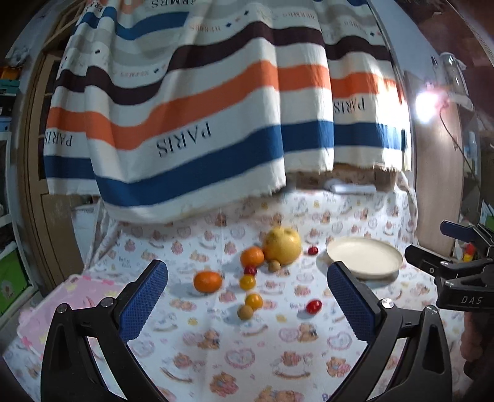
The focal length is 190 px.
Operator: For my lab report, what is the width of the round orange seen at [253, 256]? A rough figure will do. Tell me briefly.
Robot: About 0.05 m.
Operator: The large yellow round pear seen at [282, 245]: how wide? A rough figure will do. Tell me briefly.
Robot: About 0.08 m.
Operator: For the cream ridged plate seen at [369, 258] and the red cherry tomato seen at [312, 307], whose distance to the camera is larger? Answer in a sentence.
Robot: The cream ridged plate is deeper.
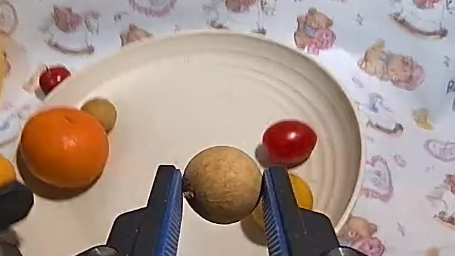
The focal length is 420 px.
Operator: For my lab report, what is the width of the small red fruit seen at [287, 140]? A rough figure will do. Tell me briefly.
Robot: About 0.03 m.
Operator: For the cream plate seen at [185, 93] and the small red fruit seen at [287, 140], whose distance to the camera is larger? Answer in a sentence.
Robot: The cream plate is deeper.
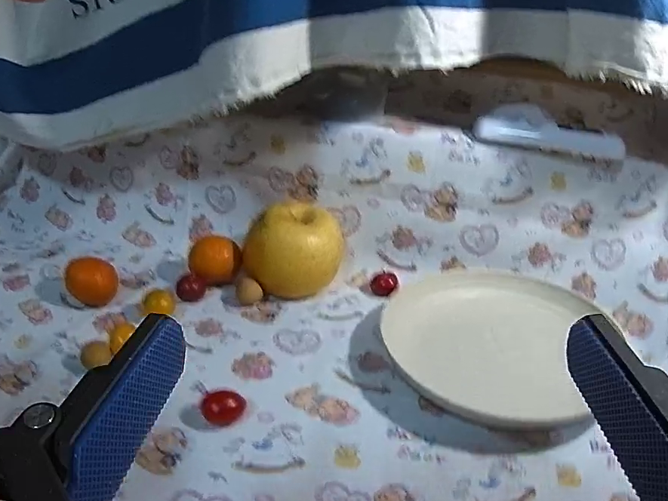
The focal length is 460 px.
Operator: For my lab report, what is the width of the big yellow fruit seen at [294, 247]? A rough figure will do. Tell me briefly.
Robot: About 0.08 m.
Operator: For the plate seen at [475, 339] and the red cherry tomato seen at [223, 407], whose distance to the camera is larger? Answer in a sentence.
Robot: The plate is deeper.
